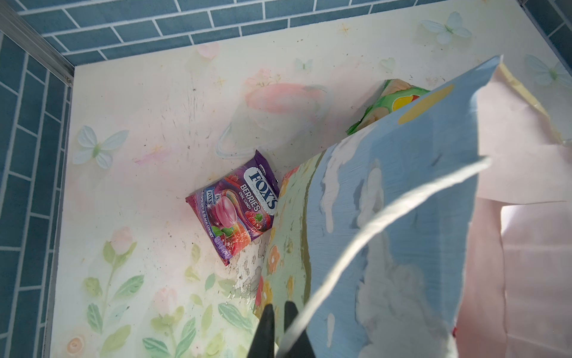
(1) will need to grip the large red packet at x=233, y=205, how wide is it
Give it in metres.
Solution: 0.144 m.
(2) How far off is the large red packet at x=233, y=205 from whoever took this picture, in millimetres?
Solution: 343 mm.
